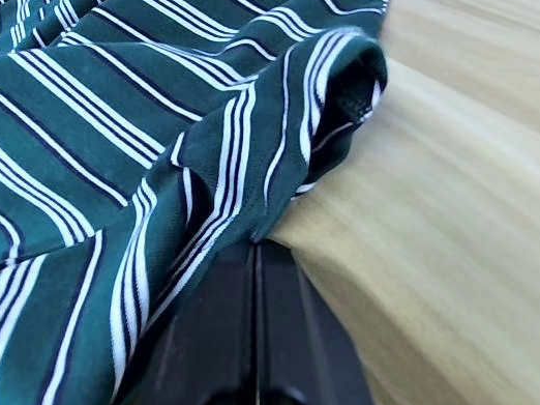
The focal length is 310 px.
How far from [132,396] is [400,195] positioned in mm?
93

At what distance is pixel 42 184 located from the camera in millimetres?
107

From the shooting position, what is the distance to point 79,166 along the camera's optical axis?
4.30 inches

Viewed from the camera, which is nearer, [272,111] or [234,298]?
[234,298]

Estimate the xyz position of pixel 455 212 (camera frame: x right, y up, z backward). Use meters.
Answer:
(0.052, -0.003, -0.090)

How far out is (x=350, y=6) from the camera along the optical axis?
133mm

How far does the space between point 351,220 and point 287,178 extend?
0.02 metres

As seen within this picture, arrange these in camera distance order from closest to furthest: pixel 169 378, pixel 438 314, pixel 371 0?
pixel 169 378
pixel 438 314
pixel 371 0

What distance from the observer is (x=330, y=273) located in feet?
0.29

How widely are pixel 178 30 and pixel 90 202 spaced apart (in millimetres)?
85

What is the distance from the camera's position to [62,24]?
16.1 cm

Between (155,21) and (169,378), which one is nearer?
(169,378)

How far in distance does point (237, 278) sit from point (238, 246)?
0.044 ft

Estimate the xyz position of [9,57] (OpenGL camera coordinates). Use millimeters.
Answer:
(-100, 56, -119)

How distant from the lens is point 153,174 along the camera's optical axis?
9.9cm

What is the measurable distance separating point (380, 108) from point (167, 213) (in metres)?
0.08

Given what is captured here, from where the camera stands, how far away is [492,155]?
0.315 ft

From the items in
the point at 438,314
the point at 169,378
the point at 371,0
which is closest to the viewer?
the point at 169,378

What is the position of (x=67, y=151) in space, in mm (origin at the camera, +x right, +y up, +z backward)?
(-72, 18, -111)

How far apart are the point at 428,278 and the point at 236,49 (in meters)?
0.10

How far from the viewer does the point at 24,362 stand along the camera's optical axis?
0.07 meters

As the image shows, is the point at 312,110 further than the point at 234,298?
Yes

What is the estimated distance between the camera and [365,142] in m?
0.10
